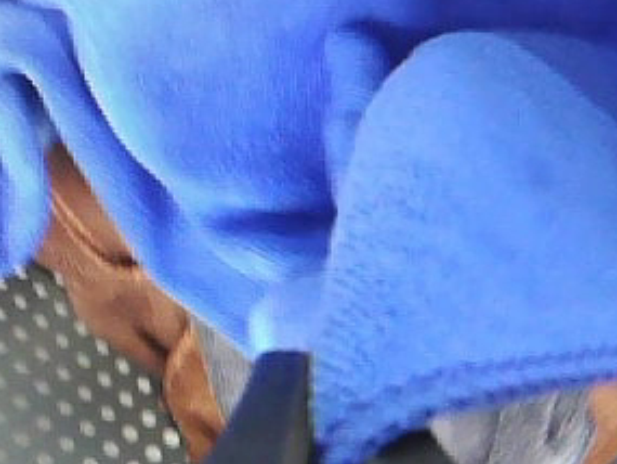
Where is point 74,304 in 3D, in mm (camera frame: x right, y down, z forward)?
(-82, 25, 381)

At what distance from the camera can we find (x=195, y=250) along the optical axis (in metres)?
0.294

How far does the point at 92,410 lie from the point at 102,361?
0.023m

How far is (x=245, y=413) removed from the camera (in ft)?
0.333

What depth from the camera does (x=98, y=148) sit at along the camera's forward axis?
11.03 inches

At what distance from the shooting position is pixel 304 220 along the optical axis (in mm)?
281

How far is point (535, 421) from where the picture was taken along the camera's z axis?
29.9cm

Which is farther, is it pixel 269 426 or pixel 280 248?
pixel 280 248

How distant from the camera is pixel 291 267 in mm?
277

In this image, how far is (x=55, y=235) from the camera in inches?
14.44

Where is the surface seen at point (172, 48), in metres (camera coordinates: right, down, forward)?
(-0.033, -0.044, 0.257)

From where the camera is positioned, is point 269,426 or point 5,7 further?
point 5,7

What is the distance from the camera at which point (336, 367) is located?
10.8cm

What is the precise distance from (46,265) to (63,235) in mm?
22

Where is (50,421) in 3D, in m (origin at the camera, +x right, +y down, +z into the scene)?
(-0.082, 0.060, 0.348)

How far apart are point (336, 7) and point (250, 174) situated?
50 mm

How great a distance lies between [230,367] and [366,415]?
23.6 centimetres

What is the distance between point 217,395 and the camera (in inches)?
13.62

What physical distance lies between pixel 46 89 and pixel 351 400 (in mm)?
186

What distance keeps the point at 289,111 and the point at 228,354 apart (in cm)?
9.4
